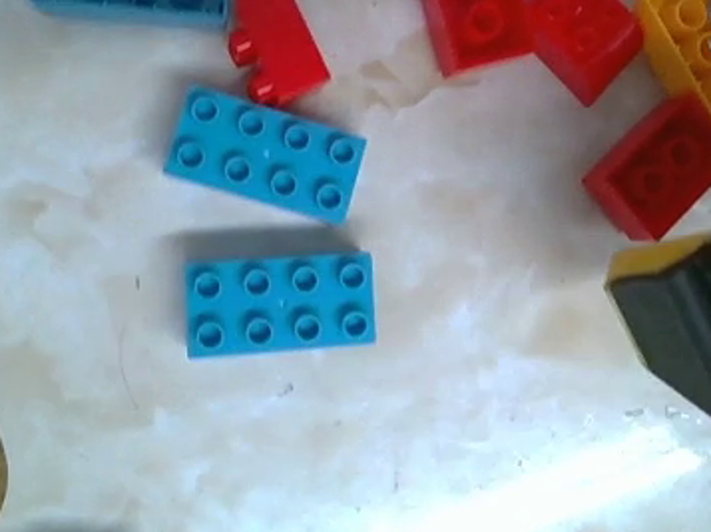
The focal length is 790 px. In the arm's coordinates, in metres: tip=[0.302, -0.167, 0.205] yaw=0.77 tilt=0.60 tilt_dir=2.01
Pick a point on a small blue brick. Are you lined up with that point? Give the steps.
Small blue brick: at (247, 305)
Going straight down, the gripper lands at: (250, 321)
Error right in the image ≈ -0.001 m
Error up in the image ≈ 0.005 m
Image right, in the arm's axes = (cos(yaw), sin(yaw)) = (cos(0.77), sin(0.77)) = (0.718, 0.696)
Image up, in the arm's axes = (-sin(yaw), cos(yaw)) = (-0.696, 0.718)
Move = error right × image right + error up × image up = -0.001 × (0.718, 0.696) + 0.005 × (-0.696, 0.718) = (-0.004, 0.003) m
Goal = tip + move = (0.302, -0.167) + (-0.004, 0.003) = (0.298, -0.164) m
Length of the move = √((-0.004)² + 0.003²) = 0.005 m
Lined up (within 0.02 m)? 0.005 < 0.02, so yes
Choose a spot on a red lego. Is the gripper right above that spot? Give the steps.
Red lego: at (674, 156)
Going straight down, the gripper lands at: (250, 321)
Error right in the image ≈ 0.157 m
Error up in the image ≈ 0.060 m
Image right, in the arm's axes = (cos(yaw), sin(yaw)) = (cos(0.77), sin(0.77)) = (0.718, 0.696)
Image up, in the arm's axes = (-sin(yaw), cos(yaw)) = (-0.696, 0.718)
Move = error right × image right + error up × image up = 0.157 × (0.718, 0.696) + 0.060 × (-0.696, 0.718) = (0.071, 0.152) m
Goal = tip + move = (0.302, -0.167) + (0.071, 0.152) = (0.373, -0.015) m
Length of the move = √(0.071² + 0.152²) = 0.168 m
Lined up (within 0.02 m)? 0.168 ≥ 0.02, so no
